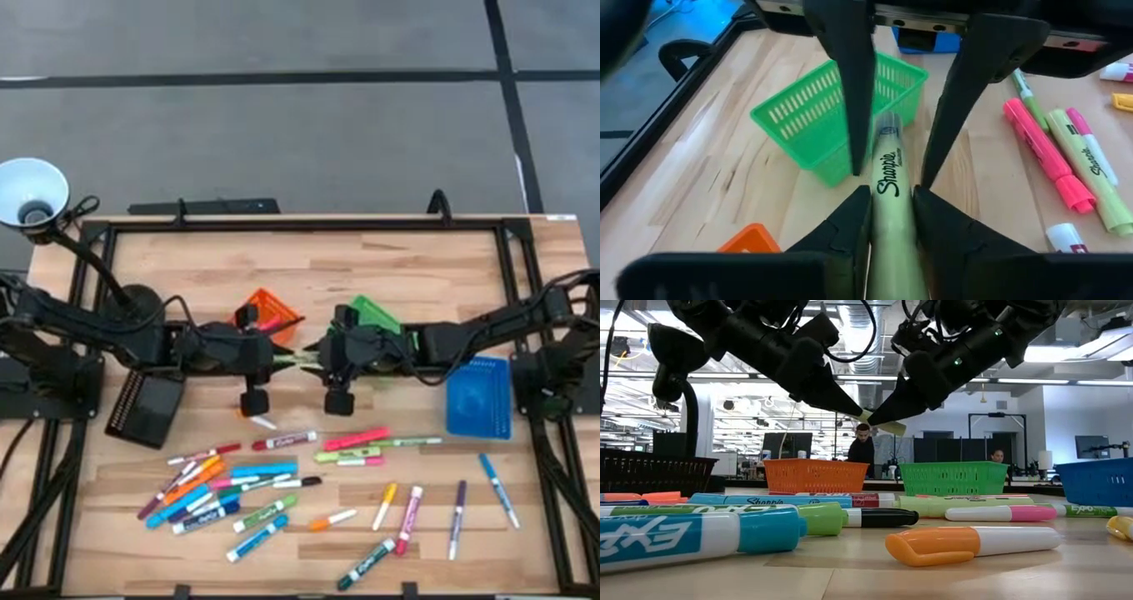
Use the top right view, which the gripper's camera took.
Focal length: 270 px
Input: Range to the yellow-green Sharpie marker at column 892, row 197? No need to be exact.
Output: 10 centimeters
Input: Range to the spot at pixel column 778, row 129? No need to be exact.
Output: 29 centimeters
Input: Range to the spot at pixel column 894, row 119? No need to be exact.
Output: 15 centimeters
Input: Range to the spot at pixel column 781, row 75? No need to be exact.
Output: 41 centimeters
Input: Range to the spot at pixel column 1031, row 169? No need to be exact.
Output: 24 centimeters
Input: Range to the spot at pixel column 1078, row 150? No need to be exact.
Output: 23 centimeters
